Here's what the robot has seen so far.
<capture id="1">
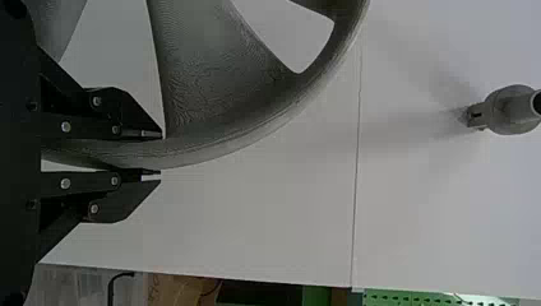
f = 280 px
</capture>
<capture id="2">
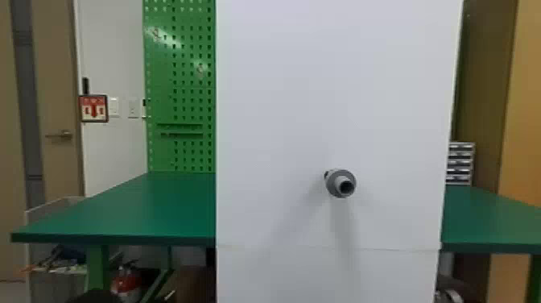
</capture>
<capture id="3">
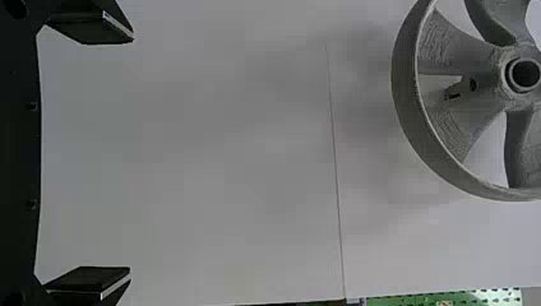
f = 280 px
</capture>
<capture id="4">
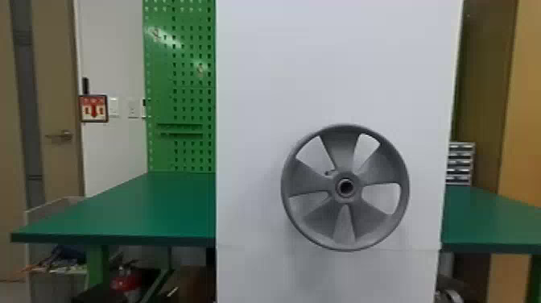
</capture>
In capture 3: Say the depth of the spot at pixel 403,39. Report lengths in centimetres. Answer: about 31 centimetres
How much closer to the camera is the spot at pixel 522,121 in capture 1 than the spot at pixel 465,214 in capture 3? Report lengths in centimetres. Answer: 6 centimetres
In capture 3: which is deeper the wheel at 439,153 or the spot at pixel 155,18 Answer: the spot at pixel 155,18
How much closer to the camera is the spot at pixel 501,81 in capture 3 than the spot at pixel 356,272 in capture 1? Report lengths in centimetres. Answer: 16 centimetres
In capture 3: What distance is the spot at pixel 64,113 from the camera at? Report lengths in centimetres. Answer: about 42 centimetres
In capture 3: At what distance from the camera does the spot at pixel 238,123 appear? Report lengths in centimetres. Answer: about 42 centimetres
